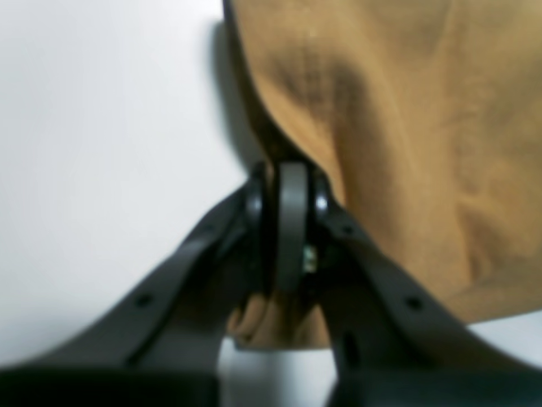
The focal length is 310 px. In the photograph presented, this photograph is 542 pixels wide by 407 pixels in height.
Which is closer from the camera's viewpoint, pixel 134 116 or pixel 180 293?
pixel 180 293

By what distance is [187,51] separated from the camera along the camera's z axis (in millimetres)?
102

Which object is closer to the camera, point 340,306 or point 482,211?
point 340,306

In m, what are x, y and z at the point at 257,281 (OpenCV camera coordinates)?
(-0.005, 0.028, 0.108)

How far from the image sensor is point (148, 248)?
11.4cm

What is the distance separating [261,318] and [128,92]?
0.296 feet

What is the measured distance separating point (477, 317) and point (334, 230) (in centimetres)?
11.1

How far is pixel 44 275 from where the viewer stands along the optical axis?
0.354 feet

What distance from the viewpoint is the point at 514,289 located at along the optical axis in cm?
14.6

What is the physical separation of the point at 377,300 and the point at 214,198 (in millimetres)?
71

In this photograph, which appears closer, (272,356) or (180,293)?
(180,293)

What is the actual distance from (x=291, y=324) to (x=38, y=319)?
9.2 centimetres

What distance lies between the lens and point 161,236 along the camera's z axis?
0.372 ft

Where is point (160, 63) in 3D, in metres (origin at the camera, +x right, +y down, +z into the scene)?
(-0.036, -0.045, 0.101)

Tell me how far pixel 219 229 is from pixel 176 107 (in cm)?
4.6

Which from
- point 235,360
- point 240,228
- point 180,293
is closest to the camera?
point 180,293

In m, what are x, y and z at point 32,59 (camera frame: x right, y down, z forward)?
(-0.072, -0.043, 0.094)

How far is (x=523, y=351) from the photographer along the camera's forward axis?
17.5 cm

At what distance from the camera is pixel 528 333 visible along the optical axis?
0.173 m

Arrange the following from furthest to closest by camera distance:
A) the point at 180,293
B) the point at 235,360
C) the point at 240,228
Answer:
the point at 235,360 → the point at 240,228 → the point at 180,293

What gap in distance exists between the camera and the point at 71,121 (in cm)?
9.8

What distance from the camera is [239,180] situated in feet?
0.379

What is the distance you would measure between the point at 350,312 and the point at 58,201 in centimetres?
9.8
